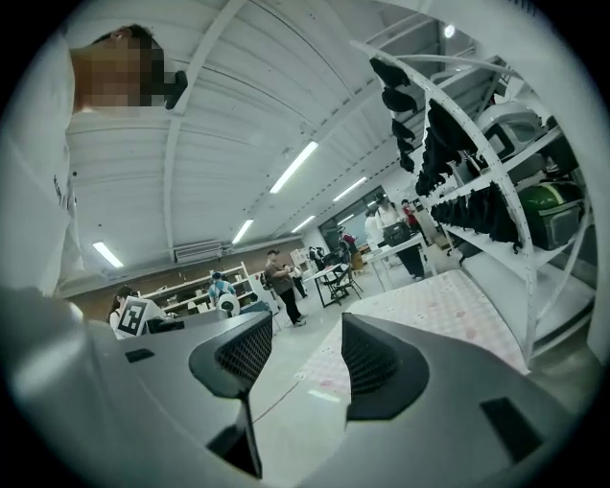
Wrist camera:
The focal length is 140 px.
[INFO] distance from camera to the tablecloth at x=431, y=306: 1.6 ft
[INFO] estimated depth of the surface at x=434, y=290: 1.8 ft
[INFO] the surface at x=220, y=201 vs the surface at x=349, y=128 nearer: The surface at x=349, y=128
[INFO] depth to the surface at x=209, y=162: 6.0 ft
[INFO] the surface at x=192, y=255 distance from lens: 11.7 ft
[INFO] distance from camera to the surface at x=233, y=252: 15.9 ft
